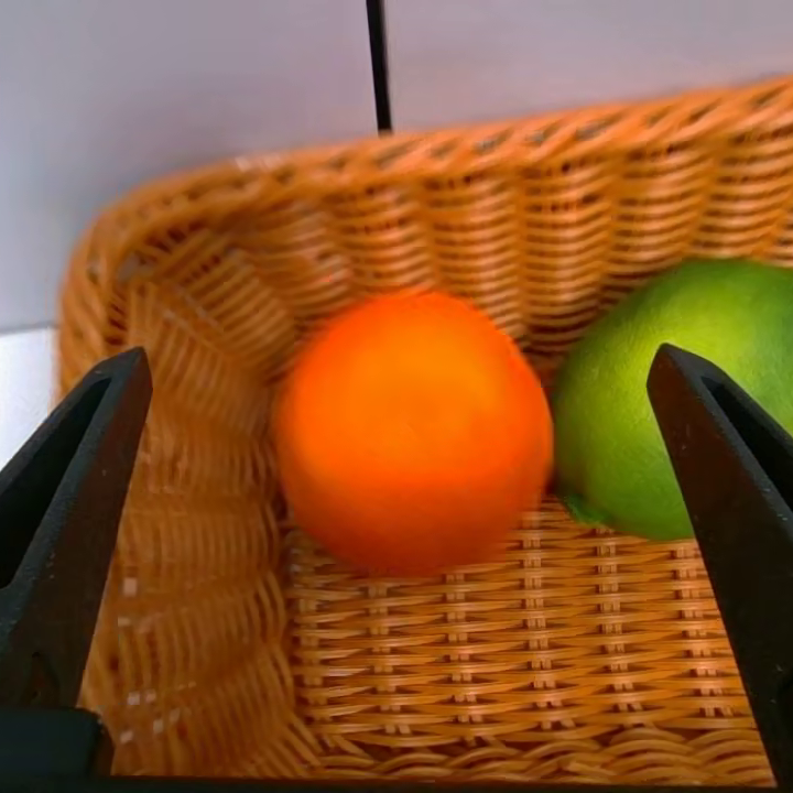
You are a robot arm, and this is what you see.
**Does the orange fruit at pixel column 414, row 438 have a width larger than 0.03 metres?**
Yes

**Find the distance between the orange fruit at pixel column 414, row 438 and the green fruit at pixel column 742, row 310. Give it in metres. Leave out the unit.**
0.084

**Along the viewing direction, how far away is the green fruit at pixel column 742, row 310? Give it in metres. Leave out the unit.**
0.168

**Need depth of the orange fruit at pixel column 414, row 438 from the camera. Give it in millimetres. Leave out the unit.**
161

